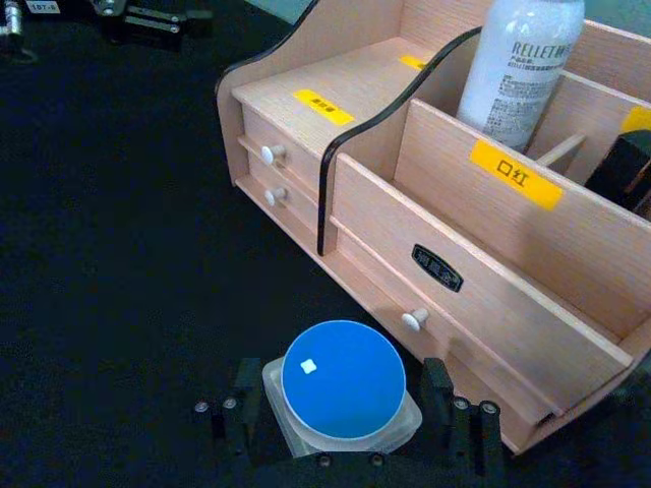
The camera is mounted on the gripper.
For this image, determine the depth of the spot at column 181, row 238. 29.5 cm
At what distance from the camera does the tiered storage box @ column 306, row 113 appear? 26.0 cm
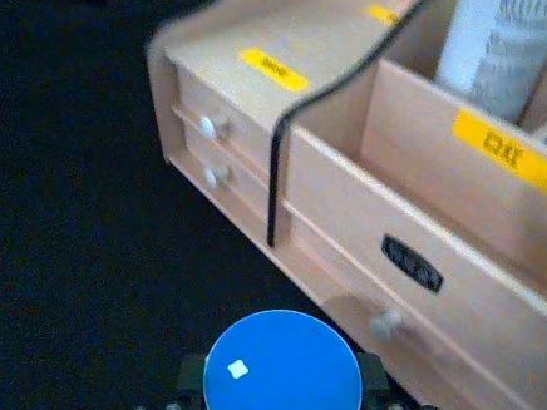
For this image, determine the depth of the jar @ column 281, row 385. 14.6 cm
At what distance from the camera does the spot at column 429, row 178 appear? 25.2 cm
